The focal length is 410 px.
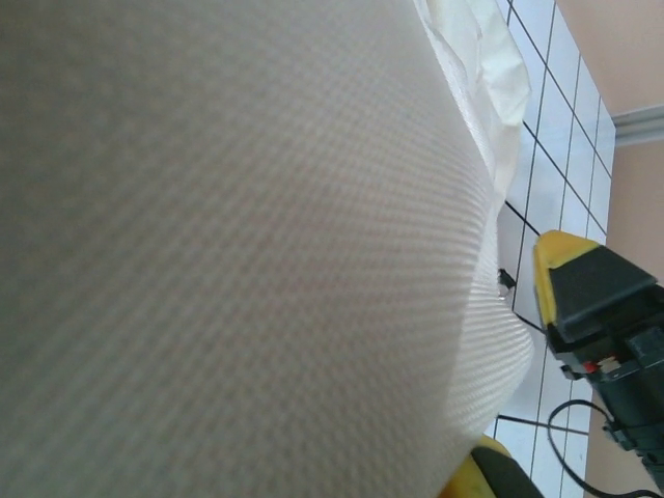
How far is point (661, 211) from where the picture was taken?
65.1 cm

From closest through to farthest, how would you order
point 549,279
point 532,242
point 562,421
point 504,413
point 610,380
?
point 610,380, point 549,279, point 504,413, point 532,242, point 562,421

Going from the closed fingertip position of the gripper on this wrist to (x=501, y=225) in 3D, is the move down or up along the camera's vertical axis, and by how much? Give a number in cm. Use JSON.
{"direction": "up", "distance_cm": 5.9}

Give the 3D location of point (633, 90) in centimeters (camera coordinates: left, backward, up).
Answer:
(-49.2, -65.9, 26.0)

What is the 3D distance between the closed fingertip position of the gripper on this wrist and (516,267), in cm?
37.6

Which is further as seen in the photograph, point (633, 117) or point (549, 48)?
point (633, 117)

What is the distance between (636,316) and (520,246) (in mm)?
180

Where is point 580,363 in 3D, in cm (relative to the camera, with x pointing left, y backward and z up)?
(-15.8, -25.7, -7.1)

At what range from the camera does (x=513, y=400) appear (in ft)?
1.341

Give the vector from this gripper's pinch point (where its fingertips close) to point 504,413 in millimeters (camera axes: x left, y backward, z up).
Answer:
(-169, -303, -124)

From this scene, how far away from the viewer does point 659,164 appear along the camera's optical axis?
0.676m

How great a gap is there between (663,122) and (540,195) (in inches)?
16.15

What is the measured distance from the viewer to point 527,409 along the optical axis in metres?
0.432

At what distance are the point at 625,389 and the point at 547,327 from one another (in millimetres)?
68

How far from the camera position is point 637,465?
22.10 inches

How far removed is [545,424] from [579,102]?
16.90 inches

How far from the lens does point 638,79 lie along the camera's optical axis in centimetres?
63.4

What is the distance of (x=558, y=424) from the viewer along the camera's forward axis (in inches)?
19.36

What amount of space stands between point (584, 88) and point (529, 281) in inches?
13.13

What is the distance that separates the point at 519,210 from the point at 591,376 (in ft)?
0.684

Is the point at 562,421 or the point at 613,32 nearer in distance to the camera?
the point at 562,421

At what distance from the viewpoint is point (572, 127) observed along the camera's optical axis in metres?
0.543

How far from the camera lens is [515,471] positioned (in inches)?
2.40

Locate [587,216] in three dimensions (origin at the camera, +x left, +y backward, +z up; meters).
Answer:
(-0.366, -0.579, 0.050)

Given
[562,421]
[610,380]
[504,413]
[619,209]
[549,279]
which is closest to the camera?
[610,380]

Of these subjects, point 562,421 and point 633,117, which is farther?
point 633,117
